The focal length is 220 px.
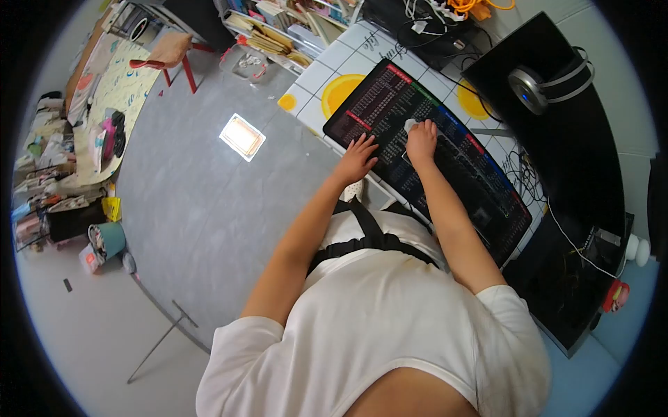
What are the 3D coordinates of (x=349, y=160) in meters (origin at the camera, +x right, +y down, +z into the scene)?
(0.016, -0.108, 0.484)

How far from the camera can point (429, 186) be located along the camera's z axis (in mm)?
389

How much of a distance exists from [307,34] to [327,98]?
0.628 m

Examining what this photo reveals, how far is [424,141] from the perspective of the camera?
444 mm

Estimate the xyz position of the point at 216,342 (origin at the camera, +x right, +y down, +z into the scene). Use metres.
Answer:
(-0.161, 0.171, 0.198)

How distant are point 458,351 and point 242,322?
0.240 m

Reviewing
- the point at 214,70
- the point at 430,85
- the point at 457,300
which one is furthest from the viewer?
the point at 214,70

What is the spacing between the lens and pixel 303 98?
1.729 ft

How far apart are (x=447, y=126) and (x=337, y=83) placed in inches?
12.87

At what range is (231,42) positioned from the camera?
116.2cm

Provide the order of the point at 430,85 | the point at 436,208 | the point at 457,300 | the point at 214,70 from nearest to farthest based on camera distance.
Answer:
the point at 457,300
the point at 436,208
the point at 430,85
the point at 214,70

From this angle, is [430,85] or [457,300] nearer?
[457,300]

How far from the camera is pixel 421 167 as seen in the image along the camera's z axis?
430mm

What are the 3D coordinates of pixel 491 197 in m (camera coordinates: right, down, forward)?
(0.442, -0.030, 0.528)

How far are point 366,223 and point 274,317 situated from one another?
0.228 metres

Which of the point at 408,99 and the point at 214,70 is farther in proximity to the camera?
the point at 214,70

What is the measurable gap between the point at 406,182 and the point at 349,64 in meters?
0.374

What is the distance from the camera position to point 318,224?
37.1cm

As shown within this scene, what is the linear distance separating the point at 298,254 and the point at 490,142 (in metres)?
0.615

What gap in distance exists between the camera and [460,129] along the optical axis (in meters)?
0.520

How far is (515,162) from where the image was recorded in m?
0.510

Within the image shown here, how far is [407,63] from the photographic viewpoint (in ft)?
1.658

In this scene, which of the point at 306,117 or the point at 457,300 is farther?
the point at 306,117
